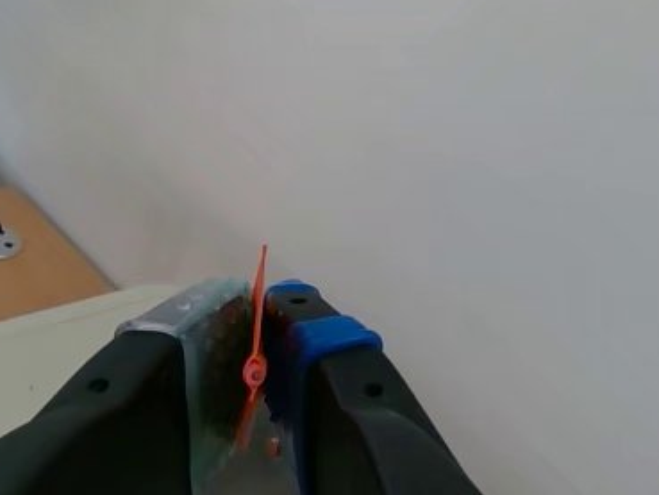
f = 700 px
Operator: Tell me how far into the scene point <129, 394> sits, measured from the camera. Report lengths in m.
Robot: 0.085 meters, roughly.
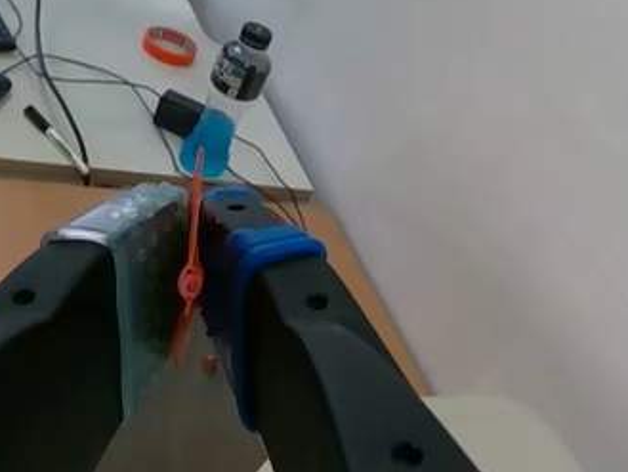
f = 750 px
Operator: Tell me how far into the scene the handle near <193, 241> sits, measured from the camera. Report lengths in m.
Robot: 0.123 meters, roughly.
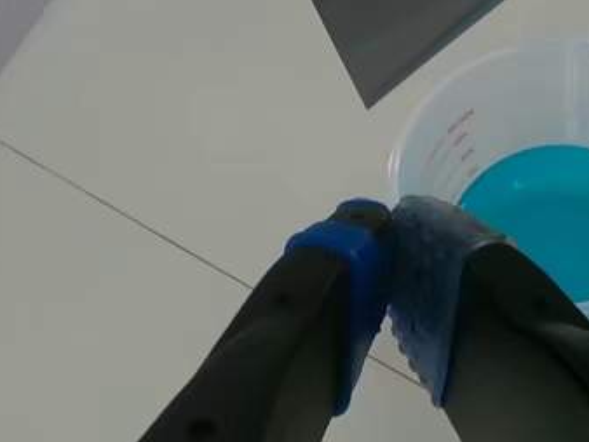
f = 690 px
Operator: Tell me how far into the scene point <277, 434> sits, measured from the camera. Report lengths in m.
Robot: 0.076 meters, roughly.
